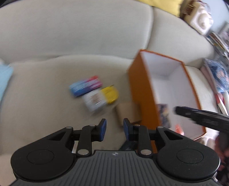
How far into the scene is the point at (x=60, y=41), counting from the camera? (Unit: millimetres) Answer in JSON.

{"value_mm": 336}

How far into the scene is the orange box seen at (x=143, y=91), counting from the camera? (Unit: millimetres) Answer in JSON.

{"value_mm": 273}

How far into the scene is the point at (x=110, y=29), counting from the camera? (Unit: millimetres) Answer in JSON.

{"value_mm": 364}

How far into the scene is the point at (x=204, y=90), counting from the camera? (Unit: millimetres) Answer in JSON.

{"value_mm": 538}

How far into the scene is the point at (x=128, y=35), counting from the camera? (Unit: millimetres) Answer in JSON.

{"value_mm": 404}

How far into the scene is the point at (x=35, y=79), counting from the camera? (Unit: millimetres) Answer in JSON.

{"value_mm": 281}

Is the point at (x=110, y=122) at less than 600mm from the camera? Answer in JSON.

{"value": true}

